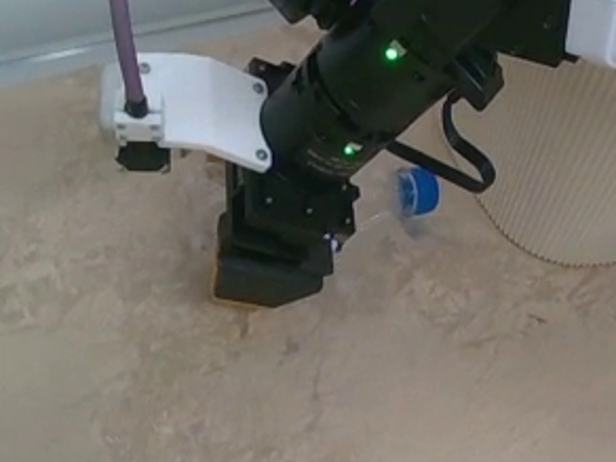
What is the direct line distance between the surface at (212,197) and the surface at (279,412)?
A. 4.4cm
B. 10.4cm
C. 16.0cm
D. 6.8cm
C
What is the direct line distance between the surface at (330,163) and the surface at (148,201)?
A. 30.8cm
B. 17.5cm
B
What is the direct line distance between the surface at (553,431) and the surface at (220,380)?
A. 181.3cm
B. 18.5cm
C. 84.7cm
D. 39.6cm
B
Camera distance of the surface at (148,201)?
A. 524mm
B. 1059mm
A
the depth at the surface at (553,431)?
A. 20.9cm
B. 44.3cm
B
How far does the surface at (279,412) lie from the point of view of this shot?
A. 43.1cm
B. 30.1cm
A
